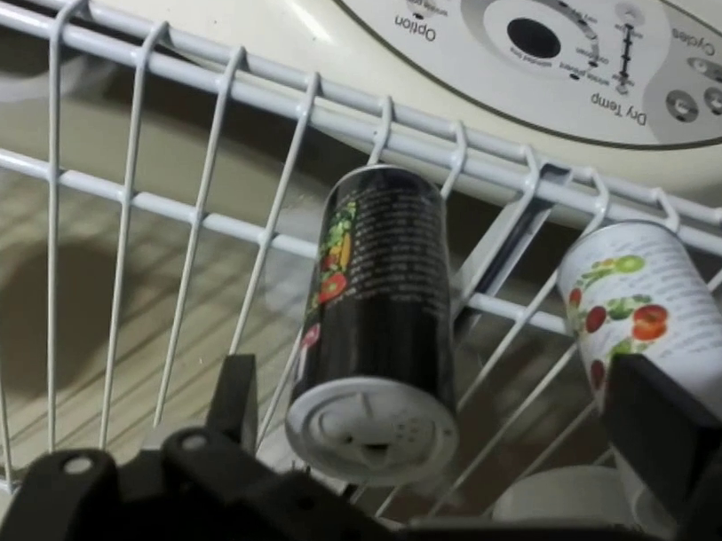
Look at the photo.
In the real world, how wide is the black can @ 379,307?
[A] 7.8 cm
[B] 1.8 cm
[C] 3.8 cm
[C] 3.8 cm
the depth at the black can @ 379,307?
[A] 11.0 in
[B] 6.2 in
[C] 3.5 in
[B] 6.2 in
